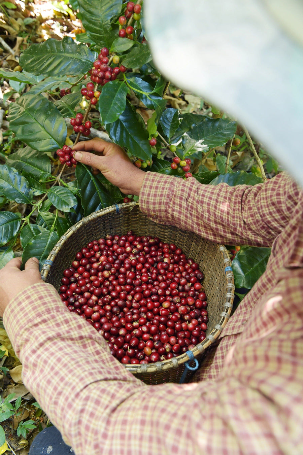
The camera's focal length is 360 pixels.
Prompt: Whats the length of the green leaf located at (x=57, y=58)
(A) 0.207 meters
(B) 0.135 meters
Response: B

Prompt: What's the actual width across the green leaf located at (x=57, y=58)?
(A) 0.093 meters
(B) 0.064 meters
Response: B

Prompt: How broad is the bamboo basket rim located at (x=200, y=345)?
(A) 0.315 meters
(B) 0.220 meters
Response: A

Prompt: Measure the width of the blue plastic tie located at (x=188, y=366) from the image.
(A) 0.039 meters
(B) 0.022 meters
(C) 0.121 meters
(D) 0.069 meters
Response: B

